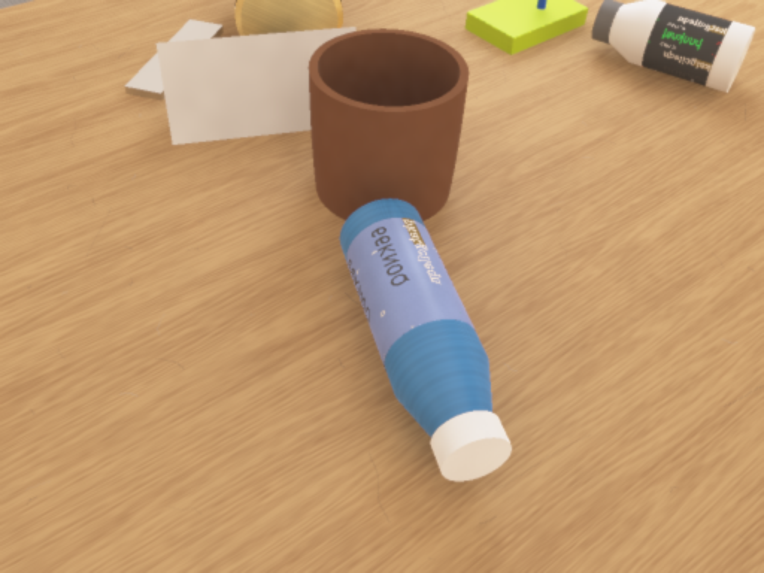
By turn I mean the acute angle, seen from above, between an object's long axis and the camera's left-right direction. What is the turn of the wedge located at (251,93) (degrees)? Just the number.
14

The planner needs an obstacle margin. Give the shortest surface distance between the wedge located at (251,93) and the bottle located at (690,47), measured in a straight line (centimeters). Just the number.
19

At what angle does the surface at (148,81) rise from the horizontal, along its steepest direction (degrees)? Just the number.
0

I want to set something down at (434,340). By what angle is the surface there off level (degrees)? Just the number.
10

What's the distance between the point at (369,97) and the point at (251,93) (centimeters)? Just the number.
8

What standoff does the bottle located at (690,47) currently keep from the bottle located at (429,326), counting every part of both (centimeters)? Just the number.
26

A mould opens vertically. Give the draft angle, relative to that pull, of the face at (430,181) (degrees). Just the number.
2

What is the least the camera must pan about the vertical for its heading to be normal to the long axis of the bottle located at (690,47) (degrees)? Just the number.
31

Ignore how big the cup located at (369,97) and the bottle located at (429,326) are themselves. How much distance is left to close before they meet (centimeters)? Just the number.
2

